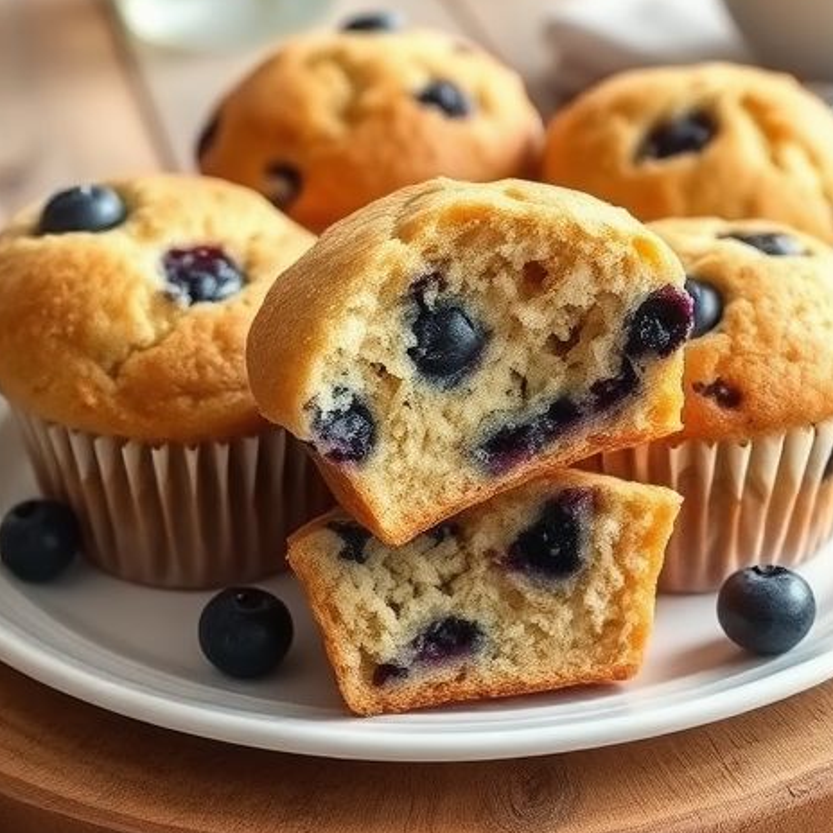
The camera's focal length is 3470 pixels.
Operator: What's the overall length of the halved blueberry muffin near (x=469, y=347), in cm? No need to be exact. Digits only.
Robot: 8
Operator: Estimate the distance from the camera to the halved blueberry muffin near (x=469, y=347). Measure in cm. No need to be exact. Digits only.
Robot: 64
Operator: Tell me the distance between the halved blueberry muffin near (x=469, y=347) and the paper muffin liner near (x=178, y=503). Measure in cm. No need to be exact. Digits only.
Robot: 7
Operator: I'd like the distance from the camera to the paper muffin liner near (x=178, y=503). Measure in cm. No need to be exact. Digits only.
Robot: 67
